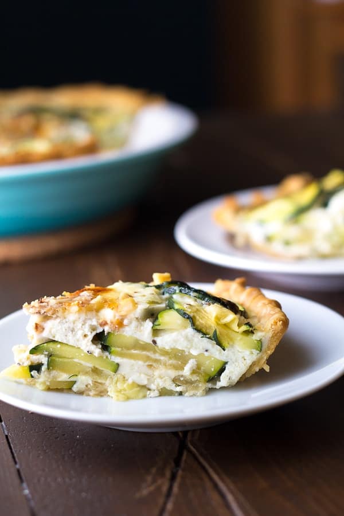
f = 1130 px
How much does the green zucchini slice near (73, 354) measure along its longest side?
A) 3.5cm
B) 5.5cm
A)
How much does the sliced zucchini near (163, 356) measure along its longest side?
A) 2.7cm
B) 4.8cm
B)
